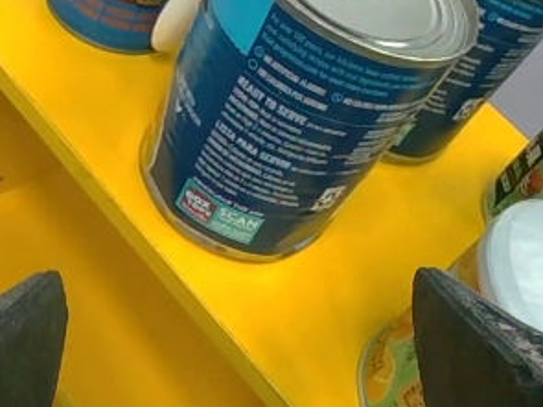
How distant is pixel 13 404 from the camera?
0.114 meters

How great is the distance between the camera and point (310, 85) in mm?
211

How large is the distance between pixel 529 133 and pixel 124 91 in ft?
2.381

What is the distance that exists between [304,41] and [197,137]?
0.195 ft

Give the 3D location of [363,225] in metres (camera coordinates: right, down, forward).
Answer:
(0.040, 0.010, 0.318)

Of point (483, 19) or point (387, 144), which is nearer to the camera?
point (387, 144)

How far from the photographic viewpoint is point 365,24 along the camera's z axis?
0.214 m

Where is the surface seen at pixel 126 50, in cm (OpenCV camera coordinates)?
(-6.5, -6.9, 31.9)

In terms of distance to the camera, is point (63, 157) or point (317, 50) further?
point (63, 157)

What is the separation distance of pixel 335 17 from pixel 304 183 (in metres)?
0.059

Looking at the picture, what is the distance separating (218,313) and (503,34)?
15.9 centimetres

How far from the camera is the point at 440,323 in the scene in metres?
0.128

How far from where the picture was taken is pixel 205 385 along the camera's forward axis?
41.2cm

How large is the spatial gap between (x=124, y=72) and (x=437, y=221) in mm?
159

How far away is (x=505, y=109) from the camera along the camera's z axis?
3.085 ft

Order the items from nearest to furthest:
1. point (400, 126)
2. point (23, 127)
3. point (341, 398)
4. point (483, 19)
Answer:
point (400, 126) → point (341, 398) → point (483, 19) → point (23, 127)

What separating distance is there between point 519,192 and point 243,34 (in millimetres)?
177

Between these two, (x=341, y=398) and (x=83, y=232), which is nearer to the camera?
(x=341, y=398)

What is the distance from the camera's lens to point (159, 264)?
0.891 ft

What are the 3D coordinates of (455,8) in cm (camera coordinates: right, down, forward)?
(6.1, -6.5, 24.0)

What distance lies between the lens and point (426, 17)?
0.230m

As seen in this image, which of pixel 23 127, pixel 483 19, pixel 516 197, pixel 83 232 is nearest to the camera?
pixel 483 19

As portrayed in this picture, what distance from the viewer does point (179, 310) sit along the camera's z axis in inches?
17.10
